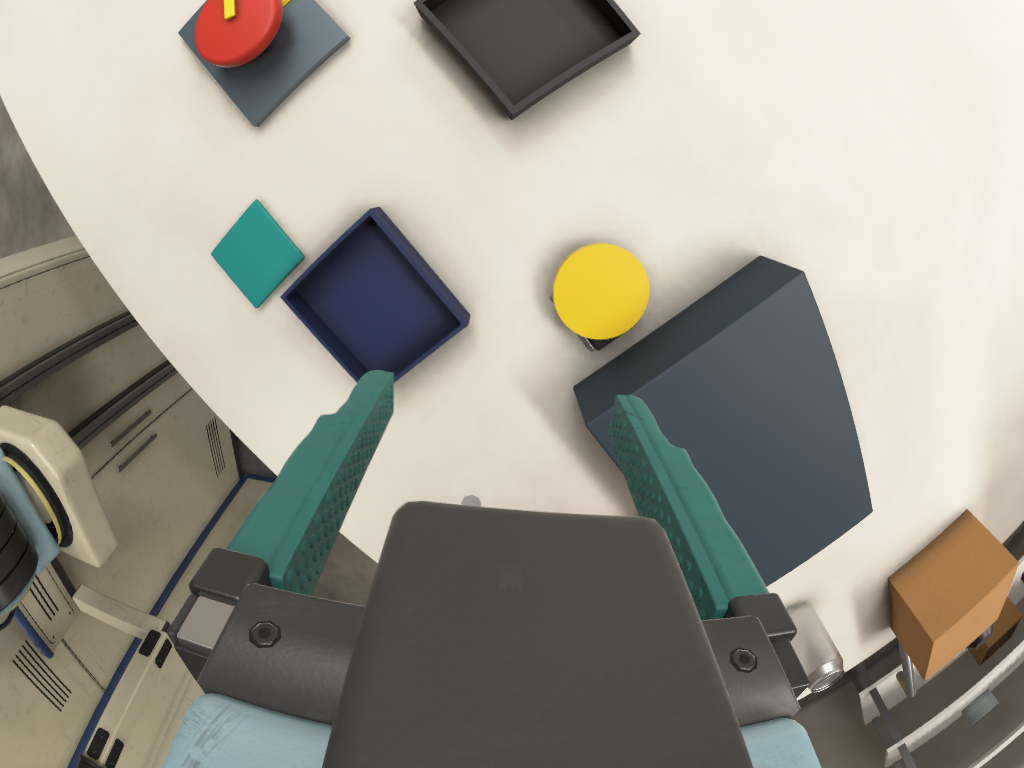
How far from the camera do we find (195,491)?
3.043 ft

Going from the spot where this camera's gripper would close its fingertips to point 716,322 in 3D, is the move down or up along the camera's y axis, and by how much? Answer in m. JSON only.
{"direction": "up", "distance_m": 0.048}

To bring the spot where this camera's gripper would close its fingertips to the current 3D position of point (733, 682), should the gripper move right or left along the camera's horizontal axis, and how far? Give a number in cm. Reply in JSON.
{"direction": "right", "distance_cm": 3.4}

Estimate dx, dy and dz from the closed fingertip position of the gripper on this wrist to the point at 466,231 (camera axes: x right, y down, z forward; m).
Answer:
(-0.028, -0.110, 0.130)

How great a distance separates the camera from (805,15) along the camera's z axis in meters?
0.223

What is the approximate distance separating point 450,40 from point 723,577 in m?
0.295

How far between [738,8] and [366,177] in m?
0.298

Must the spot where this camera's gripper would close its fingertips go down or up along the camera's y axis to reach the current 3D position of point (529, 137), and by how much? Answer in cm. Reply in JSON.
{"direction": "up", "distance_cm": 16.9}

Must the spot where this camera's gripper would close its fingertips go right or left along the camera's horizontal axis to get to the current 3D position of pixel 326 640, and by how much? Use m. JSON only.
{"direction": "left", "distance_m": 0.022}

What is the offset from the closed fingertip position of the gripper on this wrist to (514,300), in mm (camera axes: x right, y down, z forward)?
(5, -66, 151)

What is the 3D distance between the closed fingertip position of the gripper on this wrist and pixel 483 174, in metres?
0.186

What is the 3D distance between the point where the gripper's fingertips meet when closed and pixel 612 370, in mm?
175

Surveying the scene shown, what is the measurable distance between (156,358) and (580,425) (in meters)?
0.876

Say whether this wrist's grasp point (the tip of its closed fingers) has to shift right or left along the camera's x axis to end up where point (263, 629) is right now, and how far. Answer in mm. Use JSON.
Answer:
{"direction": "left", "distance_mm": 30}

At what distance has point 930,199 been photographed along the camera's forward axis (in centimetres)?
27.8

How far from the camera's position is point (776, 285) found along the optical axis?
0.262m

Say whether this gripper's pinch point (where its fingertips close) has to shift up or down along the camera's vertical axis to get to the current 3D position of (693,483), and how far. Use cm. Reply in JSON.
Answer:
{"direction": "down", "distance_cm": 1.9}

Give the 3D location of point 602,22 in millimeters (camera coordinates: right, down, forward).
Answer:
(59, -237, 234)

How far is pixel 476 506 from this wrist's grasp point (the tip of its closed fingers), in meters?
0.119

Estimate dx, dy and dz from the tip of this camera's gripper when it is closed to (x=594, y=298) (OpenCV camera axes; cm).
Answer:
(5.8, -6.5, 13.4)
